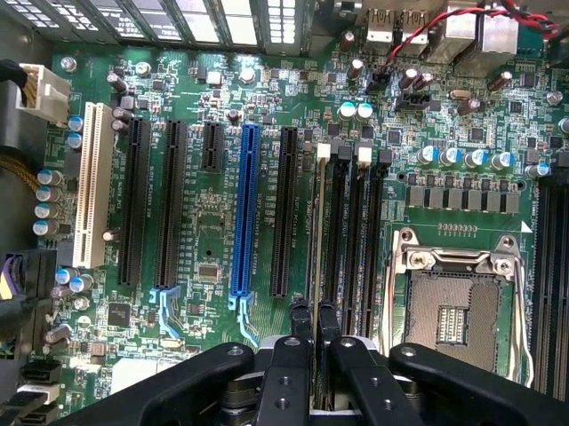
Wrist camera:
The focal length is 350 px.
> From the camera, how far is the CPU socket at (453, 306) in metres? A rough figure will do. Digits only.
0.19
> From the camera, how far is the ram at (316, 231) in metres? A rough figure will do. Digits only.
0.19
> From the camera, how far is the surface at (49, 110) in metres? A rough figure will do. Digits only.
0.18
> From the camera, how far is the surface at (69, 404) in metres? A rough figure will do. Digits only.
0.19
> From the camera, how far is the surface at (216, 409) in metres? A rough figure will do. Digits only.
0.10
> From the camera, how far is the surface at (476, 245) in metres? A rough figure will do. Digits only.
0.19
